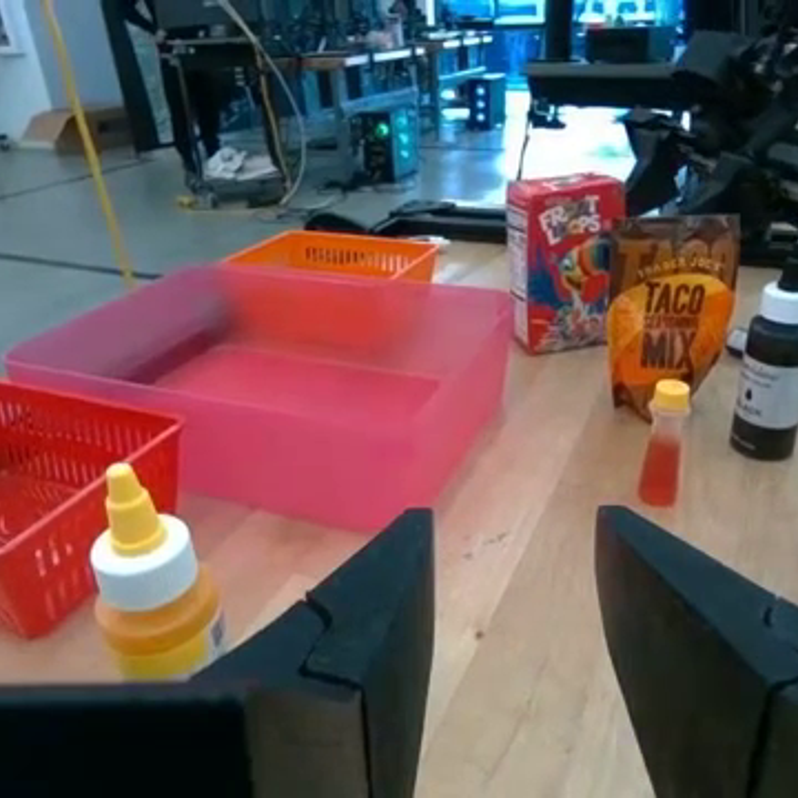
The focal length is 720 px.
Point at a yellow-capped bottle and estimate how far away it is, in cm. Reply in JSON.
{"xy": [160, 601], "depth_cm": 19.9}
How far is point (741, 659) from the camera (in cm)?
6.3
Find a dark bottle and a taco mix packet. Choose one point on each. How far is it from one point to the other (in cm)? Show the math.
Dark bottle: at (776, 375), depth: about 37.6 cm
Taco mix packet: at (672, 256), depth: about 40.7 cm
Offset in the image plane: about 8.3 cm
Depth offset = 40.7 - 37.6 = 3.1 cm
Total distance = sqrt(offset in the image plane^2 + depth offset^2) = sqrt(8.3^2 + 3.1^2) = 8.9 cm
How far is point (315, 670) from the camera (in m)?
0.061
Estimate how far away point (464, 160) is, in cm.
500.2
